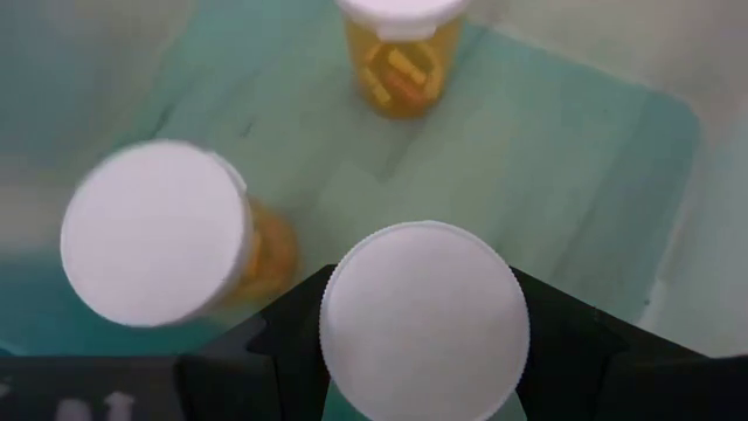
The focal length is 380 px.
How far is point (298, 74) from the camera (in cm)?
17.7
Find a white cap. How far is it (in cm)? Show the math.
Pixel: (424, 323)
Edge pixels: (320, 321), (527, 321)
Size in pixels = 527 - 320 = 207 px
Real size ≈ 4.0 cm
Depth = focal length × real size / size in pixels = 380 × 4.0 / 207 = 7.3 cm
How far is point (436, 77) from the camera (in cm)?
14.6
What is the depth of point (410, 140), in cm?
16.8
